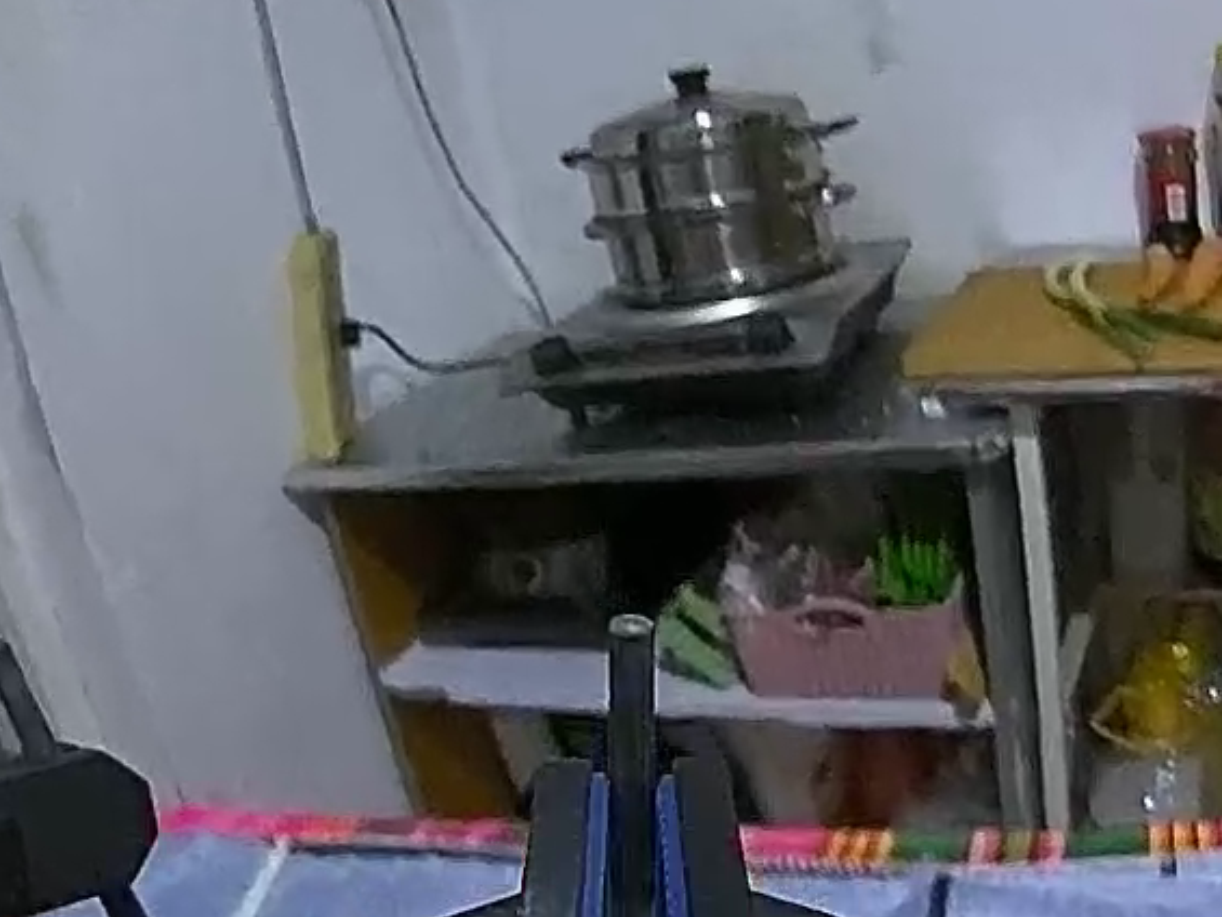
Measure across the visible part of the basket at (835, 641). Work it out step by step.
Real size ≈ 22.1 cm
Opposite edges: (737, 652), (968, 645)
Apparent size = √((968 − 737)² + (652 − 645)²) = 231 px
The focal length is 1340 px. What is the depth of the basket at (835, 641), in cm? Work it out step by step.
Depth = focal length × real size / apparent size = 1340 × 22.1 / 231 = 128.2 cm
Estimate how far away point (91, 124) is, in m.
1.158
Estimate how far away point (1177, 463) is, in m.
1.313
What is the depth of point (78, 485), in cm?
115.7
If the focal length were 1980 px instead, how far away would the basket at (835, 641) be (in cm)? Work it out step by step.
Depth = focal length × real size / apparent size = 1980 × 22.1 / 231 = 189.4 cm
